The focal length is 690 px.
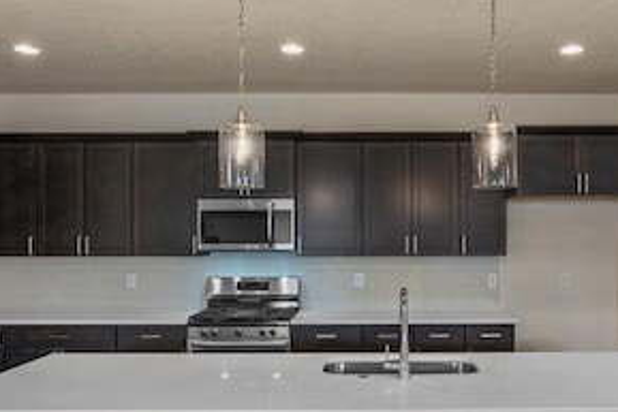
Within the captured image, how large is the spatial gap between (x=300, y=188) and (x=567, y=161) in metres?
1.99

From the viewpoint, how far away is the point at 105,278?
577 cm

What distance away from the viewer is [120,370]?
3.25 m

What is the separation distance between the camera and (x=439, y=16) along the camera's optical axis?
362 cm

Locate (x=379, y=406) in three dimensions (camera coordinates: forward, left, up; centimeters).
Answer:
(252, -27, -75)

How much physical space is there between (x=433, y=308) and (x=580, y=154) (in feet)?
5.37

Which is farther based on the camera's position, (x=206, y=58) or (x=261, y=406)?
(x=206, y=58)

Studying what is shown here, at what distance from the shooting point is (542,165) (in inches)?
194

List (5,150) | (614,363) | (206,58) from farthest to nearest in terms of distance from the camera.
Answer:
(5,150)
(206,58)
(614,363)

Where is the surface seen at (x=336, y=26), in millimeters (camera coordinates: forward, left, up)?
(3866, -165, 988)

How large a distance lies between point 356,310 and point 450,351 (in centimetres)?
86

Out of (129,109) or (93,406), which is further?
(129,109)

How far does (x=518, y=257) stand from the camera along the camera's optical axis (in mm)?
5469

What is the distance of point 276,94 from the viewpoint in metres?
5.74

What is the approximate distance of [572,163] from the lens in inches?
193

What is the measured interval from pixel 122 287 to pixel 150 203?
0.81 m

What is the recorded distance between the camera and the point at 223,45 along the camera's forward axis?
4319 millimetres

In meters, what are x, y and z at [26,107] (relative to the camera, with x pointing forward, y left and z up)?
(5.94, 2.28, 0.79)

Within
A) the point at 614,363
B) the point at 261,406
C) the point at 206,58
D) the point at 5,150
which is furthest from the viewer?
the point at 5,150

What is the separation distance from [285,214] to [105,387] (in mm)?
2550

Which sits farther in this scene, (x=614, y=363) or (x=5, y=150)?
(x=5, y=150)

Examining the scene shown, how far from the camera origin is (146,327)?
200 inches

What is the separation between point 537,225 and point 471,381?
288cm
